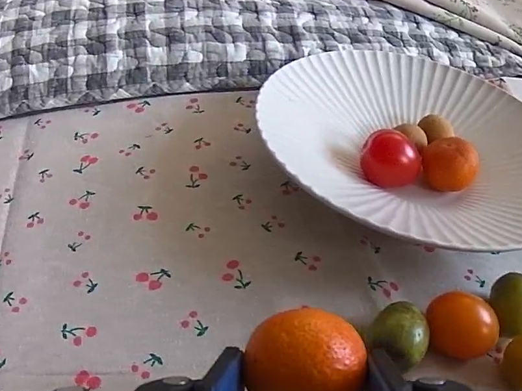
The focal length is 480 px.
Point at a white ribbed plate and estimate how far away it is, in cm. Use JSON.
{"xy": [320, 106], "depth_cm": 32.0}
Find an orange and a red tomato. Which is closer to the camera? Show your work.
Orange: pixel (305, 358), depth ≈ 13.0 cm
Red tomato: pixel (389, 158), depth ≈ 27.9 cm
Compare the depths: 13.0 < 27.9
Closer: orange
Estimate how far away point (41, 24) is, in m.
0.317
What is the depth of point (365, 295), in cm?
24.2
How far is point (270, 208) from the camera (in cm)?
27.7
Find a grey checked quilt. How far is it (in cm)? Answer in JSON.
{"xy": [92, 15], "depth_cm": 33.2}
